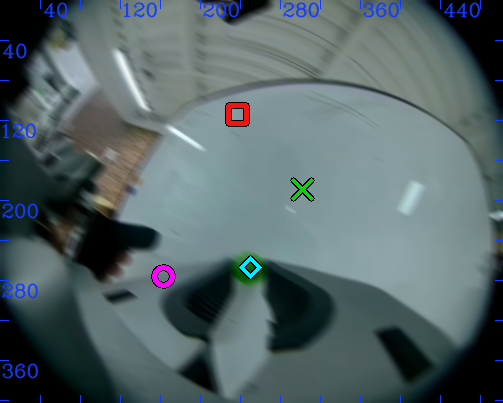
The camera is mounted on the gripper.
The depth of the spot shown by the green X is 5.2 inches.
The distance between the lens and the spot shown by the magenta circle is 5.7 inches.
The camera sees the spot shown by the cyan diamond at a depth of 4.1 inches.
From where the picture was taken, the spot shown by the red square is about 9.7 inches away.
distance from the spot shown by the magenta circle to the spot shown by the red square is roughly 14.1 inches
